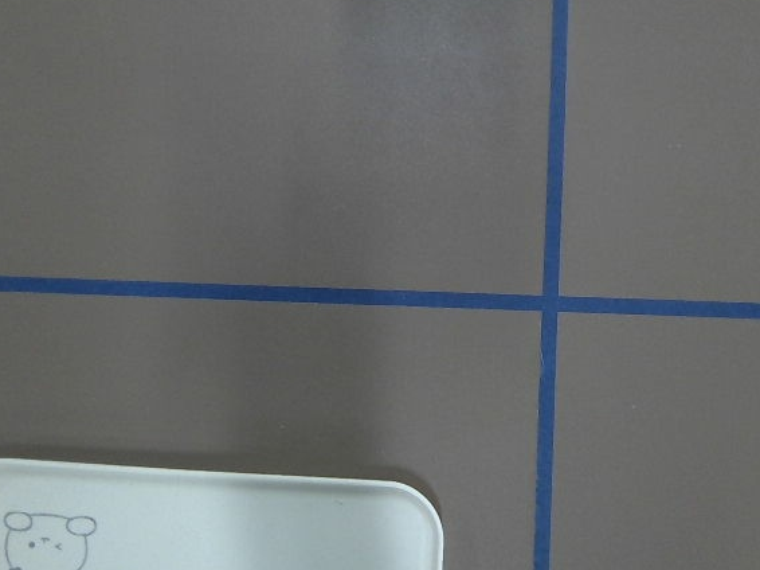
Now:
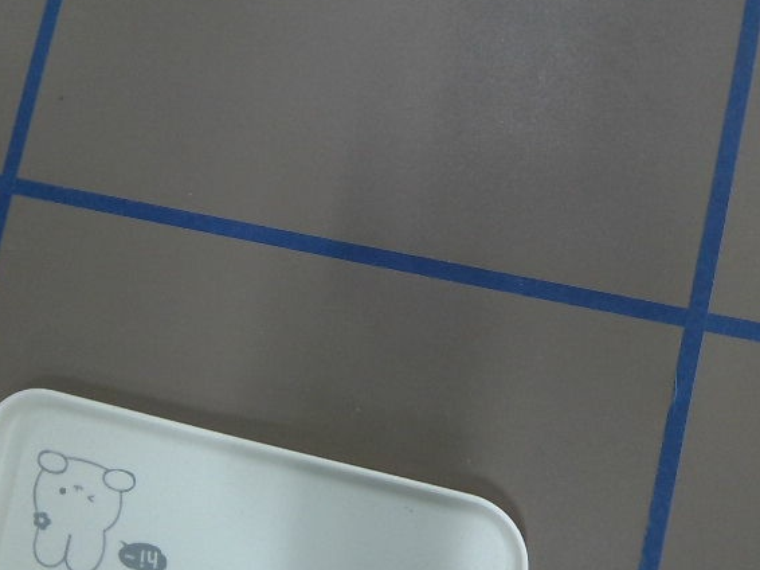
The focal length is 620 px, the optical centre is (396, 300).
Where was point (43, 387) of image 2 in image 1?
out of view
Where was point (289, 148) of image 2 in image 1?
[185, 210]
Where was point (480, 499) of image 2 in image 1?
[395, 483]
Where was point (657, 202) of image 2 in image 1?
[503, 210]
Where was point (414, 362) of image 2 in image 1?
[323, 378]
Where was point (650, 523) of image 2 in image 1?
[539, 478]
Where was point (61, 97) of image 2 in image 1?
out of view
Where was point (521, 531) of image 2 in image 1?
[433, 503]
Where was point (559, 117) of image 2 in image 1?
[412, 151]
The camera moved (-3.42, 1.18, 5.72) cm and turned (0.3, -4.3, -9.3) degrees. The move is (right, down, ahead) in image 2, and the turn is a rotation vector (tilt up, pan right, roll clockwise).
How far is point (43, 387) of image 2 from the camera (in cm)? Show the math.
In image 1: out of view, so can't triangulate
Depth ≈ 36.3 cm
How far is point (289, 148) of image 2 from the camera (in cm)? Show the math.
In image 1: (185, 210)
Lens distortion: small
Corrected for the turn = (185, 210) rotated by (-0.3, 4.3, 9.3) degrees = (252, 187)
Parallax in y = 187 - 148 = 39 px
Pixels from centre = 187 - 300 = -113 px
Depth = (focal length × move down - pixels from centre × move ahead) / parallax = (620 × 1.18 - (-113) × 5.72) / 39 = (731.6 - (-646.36)) / 39 = 1377.96 / 39 = 35.3 cm
